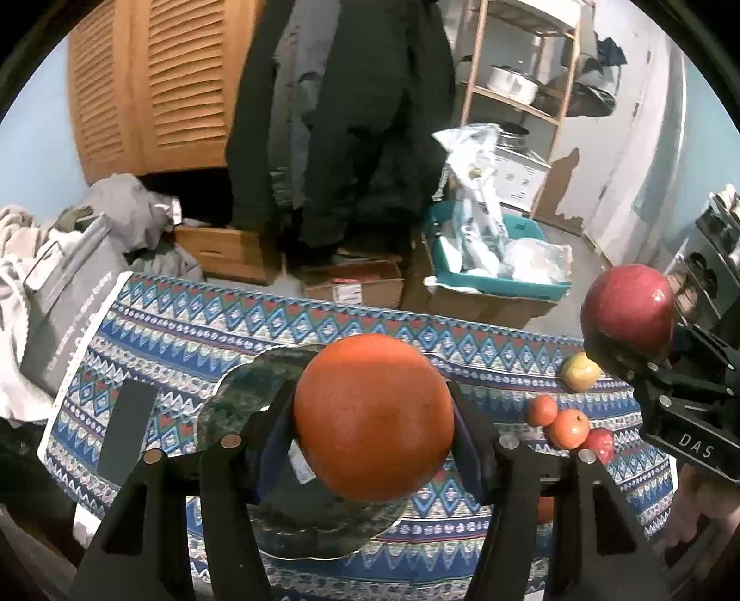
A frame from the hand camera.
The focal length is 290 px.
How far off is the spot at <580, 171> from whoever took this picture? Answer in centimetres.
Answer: 122.6
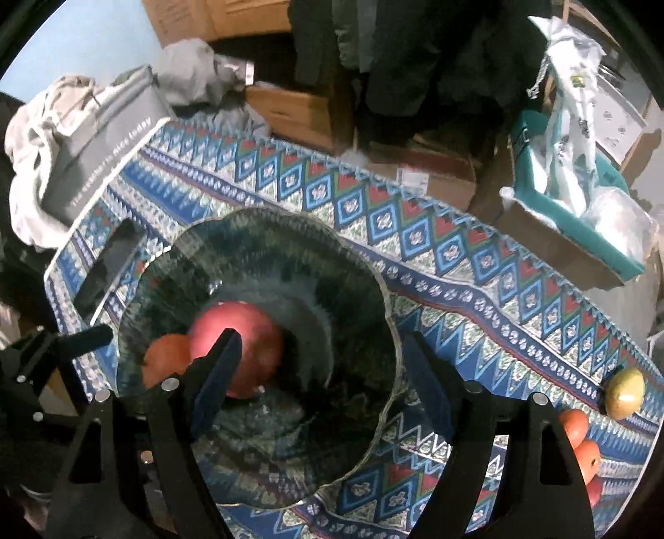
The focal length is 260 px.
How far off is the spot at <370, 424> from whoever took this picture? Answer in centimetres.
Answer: 16.0
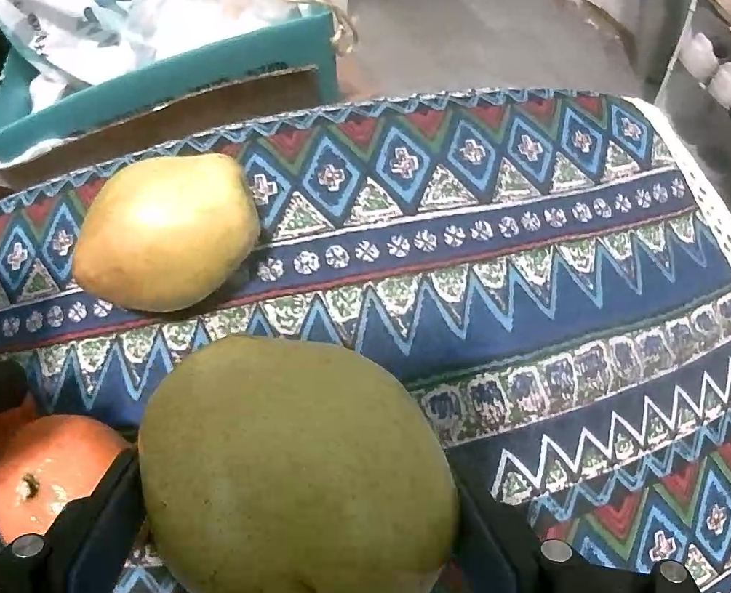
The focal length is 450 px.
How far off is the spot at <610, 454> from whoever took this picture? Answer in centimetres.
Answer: 15.9
